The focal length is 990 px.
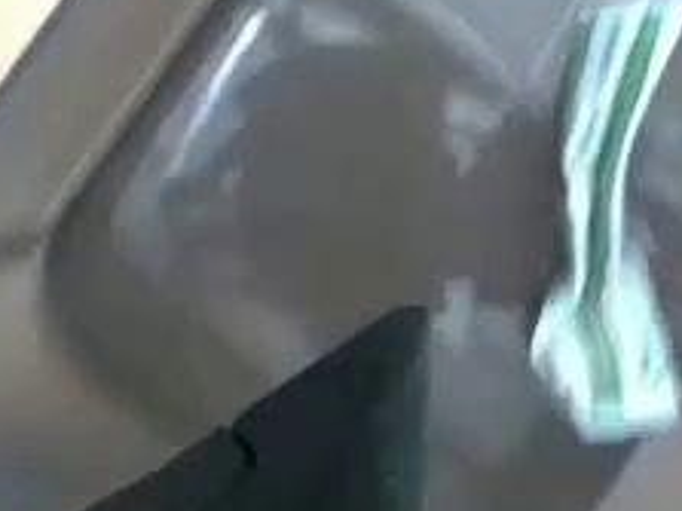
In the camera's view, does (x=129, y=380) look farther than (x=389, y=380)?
Yes

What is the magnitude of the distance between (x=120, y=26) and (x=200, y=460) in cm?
13.2

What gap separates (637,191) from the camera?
0.192 m

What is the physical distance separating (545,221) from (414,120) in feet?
0.107

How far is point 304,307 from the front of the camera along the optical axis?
196 mm

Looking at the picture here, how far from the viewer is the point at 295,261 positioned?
0.194 meters

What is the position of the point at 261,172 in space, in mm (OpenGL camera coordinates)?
(-14, 16, -192)

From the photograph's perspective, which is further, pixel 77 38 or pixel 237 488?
pixel 77 38

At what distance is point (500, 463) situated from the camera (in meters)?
0.200

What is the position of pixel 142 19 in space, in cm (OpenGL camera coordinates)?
(-3.6, 4.4, -18.8)

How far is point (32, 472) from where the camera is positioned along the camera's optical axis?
201 millimetres

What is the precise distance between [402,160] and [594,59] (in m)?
0.042

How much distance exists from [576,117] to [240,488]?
5.43 inches

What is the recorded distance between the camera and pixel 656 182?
0.192 m

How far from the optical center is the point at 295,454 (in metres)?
0.072

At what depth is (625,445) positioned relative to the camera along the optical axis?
7.83 inches

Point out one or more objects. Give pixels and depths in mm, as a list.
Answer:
- pale greenish sachet (610, 215): 189 mm
